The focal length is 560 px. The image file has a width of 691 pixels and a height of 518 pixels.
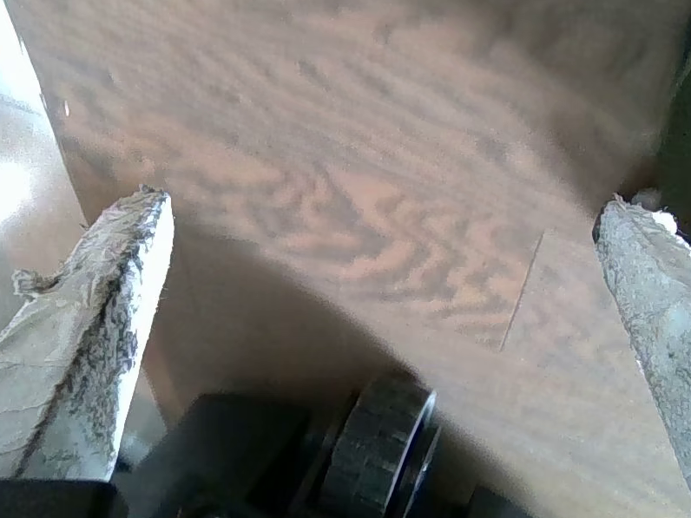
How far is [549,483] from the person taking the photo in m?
0.532

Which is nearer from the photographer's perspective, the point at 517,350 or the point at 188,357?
the point at 517,350

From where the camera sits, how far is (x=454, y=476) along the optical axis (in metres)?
0.596

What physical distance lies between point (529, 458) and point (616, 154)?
327 mm

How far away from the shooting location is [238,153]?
42.7 centimetres

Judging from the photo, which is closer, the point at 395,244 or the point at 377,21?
the point at 377,21

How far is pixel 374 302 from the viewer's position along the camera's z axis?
470mm

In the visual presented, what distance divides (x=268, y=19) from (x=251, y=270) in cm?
24.4

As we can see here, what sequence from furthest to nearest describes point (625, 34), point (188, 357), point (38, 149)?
1. point (188, 357)
2. point (38, 149)
3. point (625, 34)

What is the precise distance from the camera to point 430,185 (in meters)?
0.366

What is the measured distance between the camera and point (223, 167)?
1.460 feet

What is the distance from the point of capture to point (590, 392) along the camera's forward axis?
426 mm

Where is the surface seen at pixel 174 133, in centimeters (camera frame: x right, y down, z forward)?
(-13.8, -10.1, 44.6)

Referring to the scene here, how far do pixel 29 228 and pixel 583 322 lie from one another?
2.048ft

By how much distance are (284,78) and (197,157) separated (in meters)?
0.125

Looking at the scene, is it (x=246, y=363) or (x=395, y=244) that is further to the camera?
(x=246, y=363)

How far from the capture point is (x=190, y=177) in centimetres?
47.2

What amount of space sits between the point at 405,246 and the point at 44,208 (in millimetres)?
438

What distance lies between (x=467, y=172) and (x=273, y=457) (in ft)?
1.005

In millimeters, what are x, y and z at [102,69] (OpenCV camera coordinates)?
(-191, -149, 434)

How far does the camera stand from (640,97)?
0.898 ft

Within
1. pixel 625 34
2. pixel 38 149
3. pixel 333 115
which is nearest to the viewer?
pixel 625 34

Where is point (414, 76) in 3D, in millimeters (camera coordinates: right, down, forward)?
(40, -105, 320)
